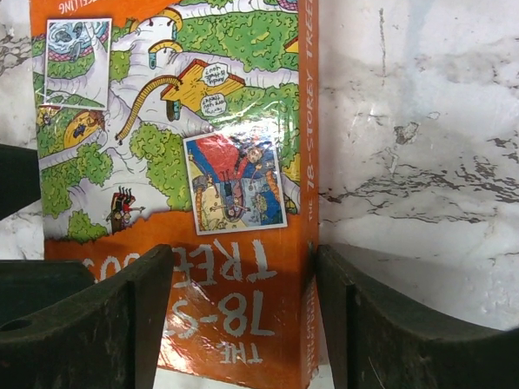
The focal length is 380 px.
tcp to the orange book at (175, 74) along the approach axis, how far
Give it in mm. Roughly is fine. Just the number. 50
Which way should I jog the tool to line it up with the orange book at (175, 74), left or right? left
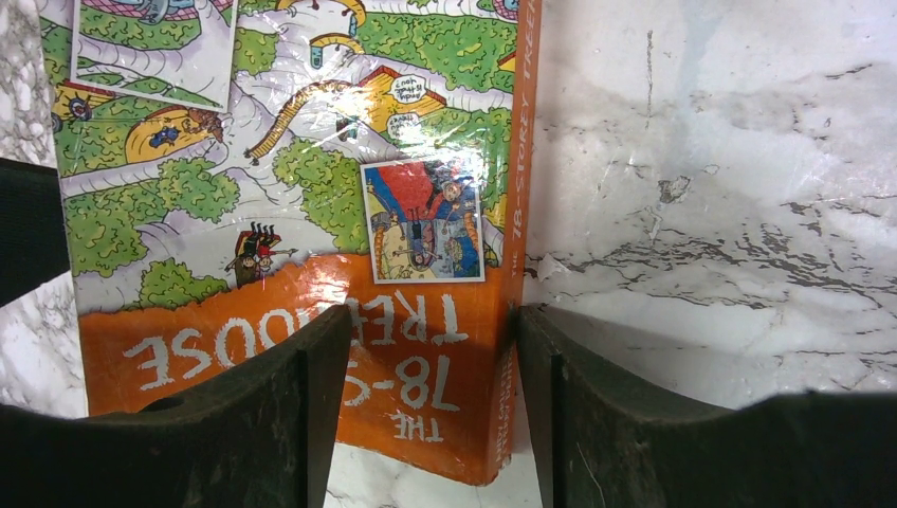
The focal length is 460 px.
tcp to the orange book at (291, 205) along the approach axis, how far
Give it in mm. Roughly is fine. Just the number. 18
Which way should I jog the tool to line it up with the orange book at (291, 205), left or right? left
